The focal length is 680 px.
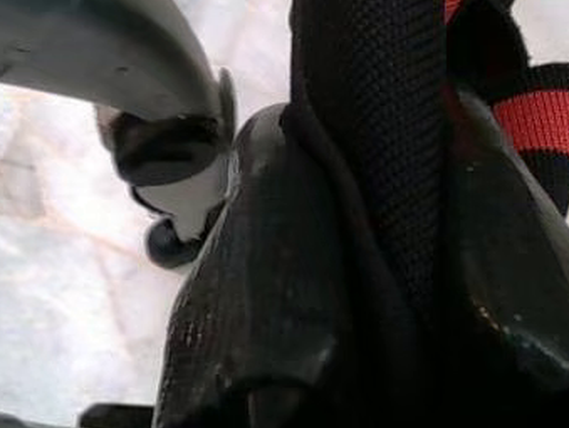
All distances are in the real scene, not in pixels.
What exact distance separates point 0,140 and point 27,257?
170mm

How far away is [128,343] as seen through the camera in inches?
31.26

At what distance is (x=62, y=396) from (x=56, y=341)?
64mm

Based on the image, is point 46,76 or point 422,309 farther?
point 46,76

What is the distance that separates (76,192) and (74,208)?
2.2cm

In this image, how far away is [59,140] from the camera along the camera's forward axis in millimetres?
885

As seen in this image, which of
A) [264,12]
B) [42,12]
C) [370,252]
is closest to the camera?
[370,252]

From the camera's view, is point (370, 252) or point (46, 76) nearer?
point (370, 252)

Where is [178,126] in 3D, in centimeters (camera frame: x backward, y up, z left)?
(-45.3, 5.9, 7.1)

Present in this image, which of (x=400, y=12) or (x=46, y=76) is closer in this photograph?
(x=400, y=12)

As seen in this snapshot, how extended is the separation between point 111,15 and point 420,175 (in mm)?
314

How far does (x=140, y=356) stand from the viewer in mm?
788

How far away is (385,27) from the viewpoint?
0.197ft

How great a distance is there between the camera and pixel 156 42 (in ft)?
1.252

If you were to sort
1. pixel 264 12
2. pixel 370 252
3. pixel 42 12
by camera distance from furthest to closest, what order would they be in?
pixel 264 12, pixel 42 12, pixel 370 252

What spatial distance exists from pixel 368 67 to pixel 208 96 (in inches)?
16.01

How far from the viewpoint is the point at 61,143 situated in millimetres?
883

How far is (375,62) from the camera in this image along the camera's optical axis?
0.200ft

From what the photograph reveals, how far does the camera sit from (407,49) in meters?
0.060

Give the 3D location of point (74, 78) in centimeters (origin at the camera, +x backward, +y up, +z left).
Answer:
(-36.7, 7.4, 11.4)

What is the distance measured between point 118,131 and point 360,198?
1.403 ft

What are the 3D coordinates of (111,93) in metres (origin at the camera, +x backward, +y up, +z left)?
(-0.397, 0.071, 0.101)

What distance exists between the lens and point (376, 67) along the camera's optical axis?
0.200 feet
